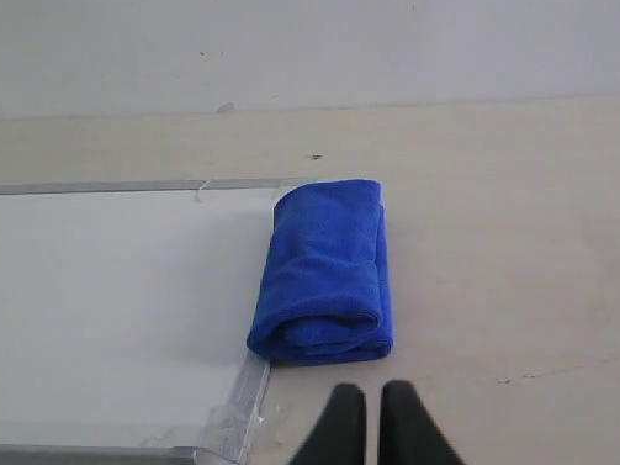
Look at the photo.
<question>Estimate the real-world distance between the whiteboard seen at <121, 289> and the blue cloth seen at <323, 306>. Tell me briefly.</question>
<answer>Around 6.9 inches.</answer>
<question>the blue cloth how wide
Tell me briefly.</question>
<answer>Roughly 3.3 inches.</answer>
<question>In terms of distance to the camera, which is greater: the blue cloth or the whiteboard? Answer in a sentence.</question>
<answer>The whiteboard is more distant.</answer>
